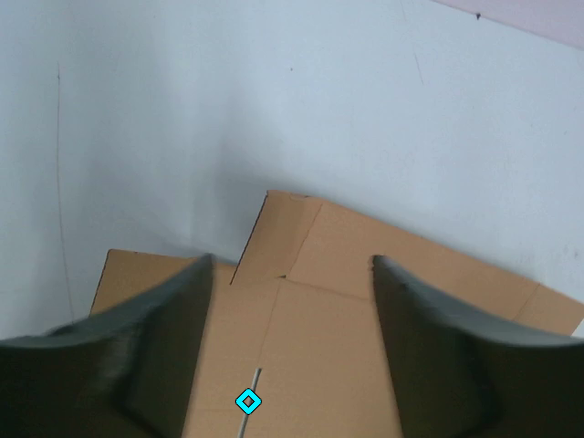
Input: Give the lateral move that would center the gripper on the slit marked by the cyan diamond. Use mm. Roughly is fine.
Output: left by 29
